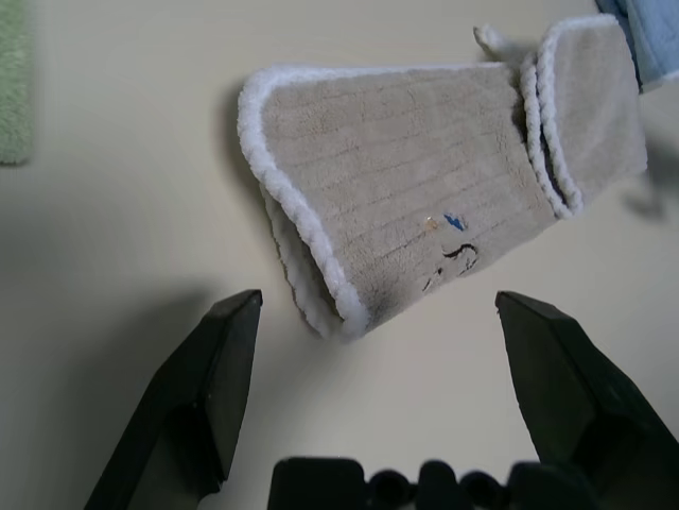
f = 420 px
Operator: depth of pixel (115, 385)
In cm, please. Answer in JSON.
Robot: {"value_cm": 12.1}
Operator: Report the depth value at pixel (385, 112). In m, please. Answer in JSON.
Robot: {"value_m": 0.202}
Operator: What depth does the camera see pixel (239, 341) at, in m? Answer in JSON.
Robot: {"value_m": 0.103}
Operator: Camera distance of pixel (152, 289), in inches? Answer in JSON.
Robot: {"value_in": 5.2}
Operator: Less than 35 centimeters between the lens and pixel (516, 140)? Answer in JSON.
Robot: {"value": true}
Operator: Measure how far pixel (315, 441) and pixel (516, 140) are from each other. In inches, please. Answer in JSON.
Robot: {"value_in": 8.3}
